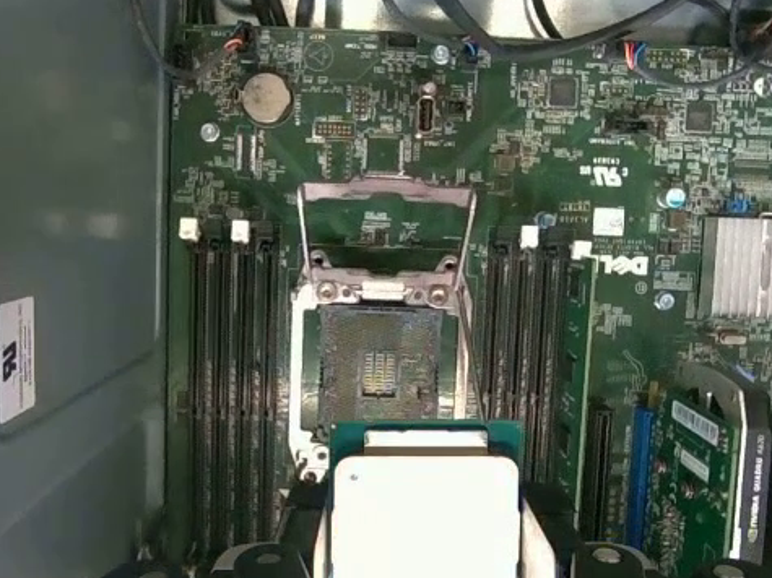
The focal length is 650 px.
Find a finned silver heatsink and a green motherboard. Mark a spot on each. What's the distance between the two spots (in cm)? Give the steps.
Finned silver heatsink: pixel (759, 263), depth ~ 26.5 cm
Green motherboard: pixel (587, 195), depth ~ 27.4 cm
Difference in the image plane ~ 7.5 cm
Depth difference = 27.4 - 26.5 = 0.9 cm
Distance = sqrt(difference in the image plane**2 + depth difference**2) = sqrt(7.5**2 + 0.9**2) = 7.6 cm
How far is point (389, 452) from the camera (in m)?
0.15
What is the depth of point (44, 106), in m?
0.17
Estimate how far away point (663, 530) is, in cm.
25.6
